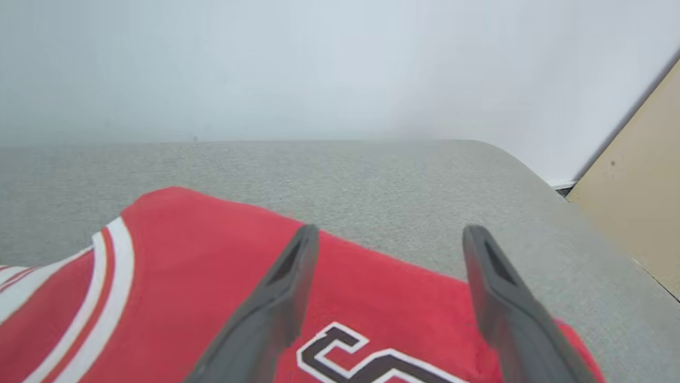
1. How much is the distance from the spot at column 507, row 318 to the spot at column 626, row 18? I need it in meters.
1.032 m.
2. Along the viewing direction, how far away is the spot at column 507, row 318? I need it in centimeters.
7.0 cm.
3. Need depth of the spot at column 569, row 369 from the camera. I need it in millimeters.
55 mm.
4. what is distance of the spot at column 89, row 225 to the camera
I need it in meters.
0.242 m.
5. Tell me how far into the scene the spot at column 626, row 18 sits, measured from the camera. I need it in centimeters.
76.8 cm.
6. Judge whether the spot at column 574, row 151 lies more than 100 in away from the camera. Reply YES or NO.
NO.
